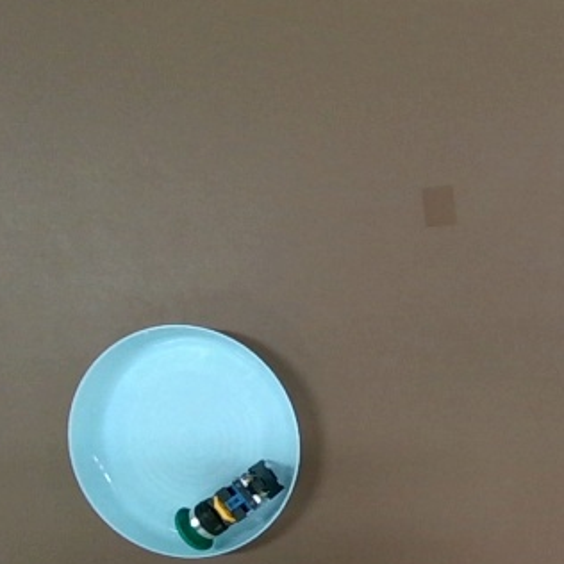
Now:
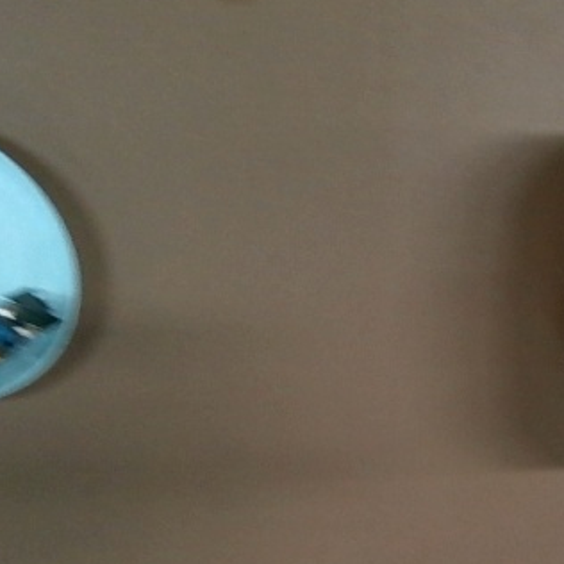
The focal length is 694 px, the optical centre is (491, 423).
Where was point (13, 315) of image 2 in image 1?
[251, 485]
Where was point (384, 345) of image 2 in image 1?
[558, 509]
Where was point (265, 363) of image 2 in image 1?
[449, 524]
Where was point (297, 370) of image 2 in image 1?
[478, 531]
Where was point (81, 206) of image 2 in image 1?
[307, 391]
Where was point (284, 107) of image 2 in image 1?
[476, 305]
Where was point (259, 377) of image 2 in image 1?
[444, 537]
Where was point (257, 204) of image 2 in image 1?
[450, 385]
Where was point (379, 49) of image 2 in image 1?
[558, 253]
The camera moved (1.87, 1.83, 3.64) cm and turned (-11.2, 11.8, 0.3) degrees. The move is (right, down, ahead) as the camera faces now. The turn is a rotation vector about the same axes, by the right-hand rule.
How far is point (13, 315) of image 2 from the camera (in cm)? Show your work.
Same point in image 1: (251, 485)
Lens distortion: too large to triangulate
Depth: about 44.0 cm
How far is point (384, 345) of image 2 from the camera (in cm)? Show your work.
Same point in image 1: (558, 509)
Lens distortion: small
Corrected for the turn = (558, 509) rotated by (11.2, -11.8, -0.3) degrees = (414, 372)
Shift in x = 414 - 384 = 30 px
Pixels from centre = 414 - 491 = -77 px
Depth = (focal length * move right - pixels from centre * move ahead) / shift = (694 * 1.87 - (-77) * 3.64) / 30 = (1297.78 - (-280.28)) / 30 = 1578.06 / 30 = 52.6 cm
